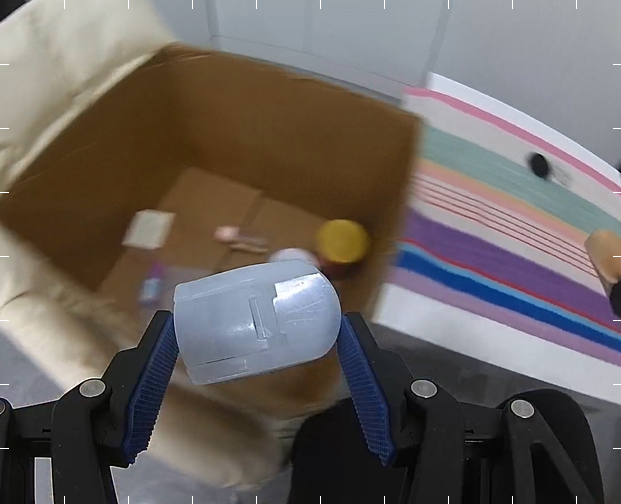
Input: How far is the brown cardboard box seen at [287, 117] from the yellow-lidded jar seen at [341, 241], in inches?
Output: 6.0 in
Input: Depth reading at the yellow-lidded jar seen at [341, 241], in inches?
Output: 16.1 in
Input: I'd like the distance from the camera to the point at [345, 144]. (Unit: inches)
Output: 14.6 in
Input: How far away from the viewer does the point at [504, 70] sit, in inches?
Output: 38.6 in
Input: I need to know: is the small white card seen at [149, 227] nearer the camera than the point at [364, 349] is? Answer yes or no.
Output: no
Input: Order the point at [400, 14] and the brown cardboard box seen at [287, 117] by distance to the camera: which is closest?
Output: the brown cardboard box seen at [287, 117]
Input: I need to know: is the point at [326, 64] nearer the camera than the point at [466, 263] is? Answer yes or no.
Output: no
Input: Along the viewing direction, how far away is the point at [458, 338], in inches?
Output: 15.5 in
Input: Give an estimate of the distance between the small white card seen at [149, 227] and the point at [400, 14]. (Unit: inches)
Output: 42.8 in
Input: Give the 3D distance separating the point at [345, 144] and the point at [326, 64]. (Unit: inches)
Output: 42.6 in
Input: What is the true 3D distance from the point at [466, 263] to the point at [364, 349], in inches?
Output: 15.4 in
